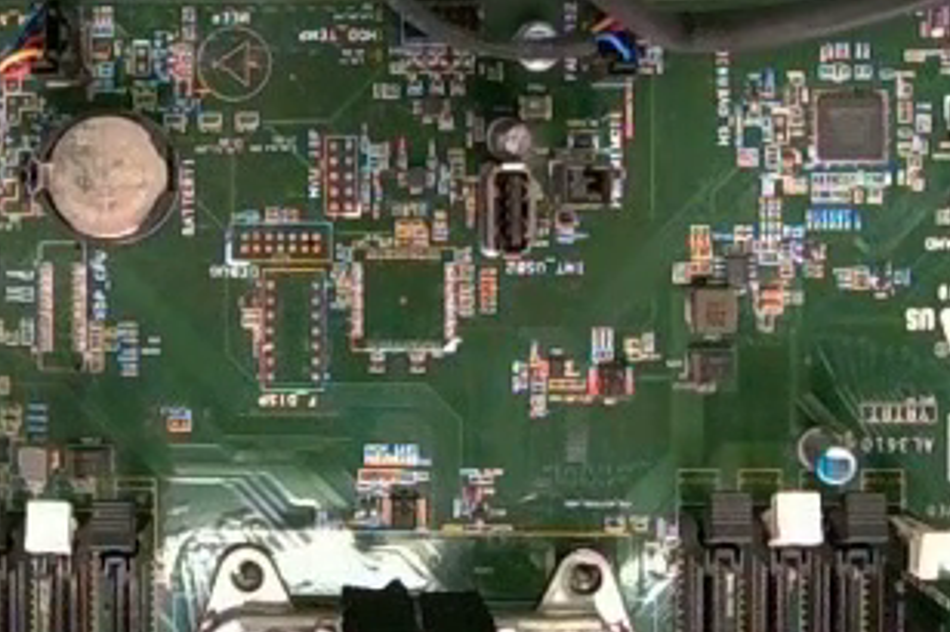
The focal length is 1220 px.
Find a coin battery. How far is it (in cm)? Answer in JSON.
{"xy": [100, 177], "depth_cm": 19.9}
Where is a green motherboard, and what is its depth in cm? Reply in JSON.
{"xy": [371, 337], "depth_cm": 20.4}
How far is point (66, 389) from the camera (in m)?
0.205
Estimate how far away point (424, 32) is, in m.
0.201
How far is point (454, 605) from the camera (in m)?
0.150
